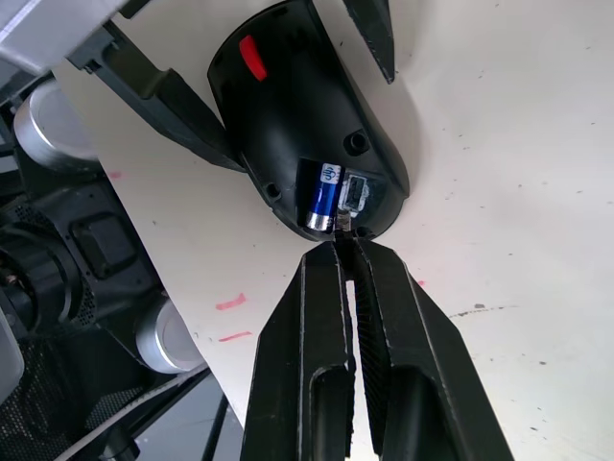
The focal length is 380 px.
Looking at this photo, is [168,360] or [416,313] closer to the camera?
[416,313]

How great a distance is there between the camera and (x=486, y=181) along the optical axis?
15.6 cm

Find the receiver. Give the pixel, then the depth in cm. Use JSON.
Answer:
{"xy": [351, 192], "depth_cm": 15.2}

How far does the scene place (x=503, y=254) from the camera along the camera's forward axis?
0.16m

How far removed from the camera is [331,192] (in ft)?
0.50

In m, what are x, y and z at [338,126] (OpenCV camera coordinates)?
(0.013, -0.039, 0.144)

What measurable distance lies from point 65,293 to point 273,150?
271 millimetres

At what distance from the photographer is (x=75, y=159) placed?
1.151 ft

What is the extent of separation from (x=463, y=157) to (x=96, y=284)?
1.058 ft

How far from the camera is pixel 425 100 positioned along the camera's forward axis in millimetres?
155

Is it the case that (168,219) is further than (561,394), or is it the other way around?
(168,219)

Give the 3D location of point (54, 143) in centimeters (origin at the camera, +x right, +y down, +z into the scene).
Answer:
(-22.7, -7.6, 33.8)

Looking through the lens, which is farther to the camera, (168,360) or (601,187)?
(168,360)

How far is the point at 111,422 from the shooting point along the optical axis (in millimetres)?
312

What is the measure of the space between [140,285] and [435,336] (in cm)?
36.1

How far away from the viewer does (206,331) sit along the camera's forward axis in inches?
8.90

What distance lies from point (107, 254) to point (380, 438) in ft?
1.12

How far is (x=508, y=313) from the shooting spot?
0.549ft
